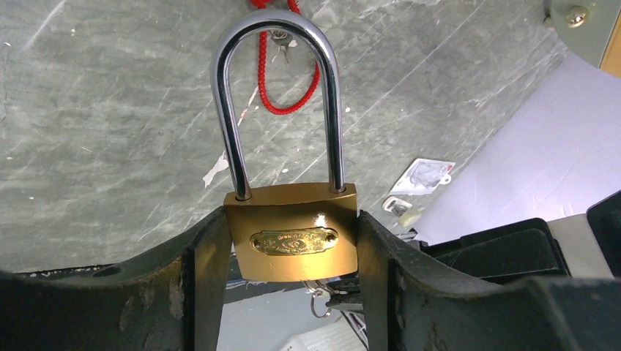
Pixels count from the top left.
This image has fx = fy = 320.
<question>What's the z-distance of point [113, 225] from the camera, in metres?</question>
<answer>0.272 m</answer>
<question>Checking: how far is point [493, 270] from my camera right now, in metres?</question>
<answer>0.176 m</answer>
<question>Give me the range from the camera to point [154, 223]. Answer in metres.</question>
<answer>0.296 m</answer>
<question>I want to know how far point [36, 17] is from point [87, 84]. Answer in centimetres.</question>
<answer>4.0 cm</answer>
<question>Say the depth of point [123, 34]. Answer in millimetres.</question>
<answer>184 mm</answer>
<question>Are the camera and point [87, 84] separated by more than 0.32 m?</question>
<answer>nope</answer>
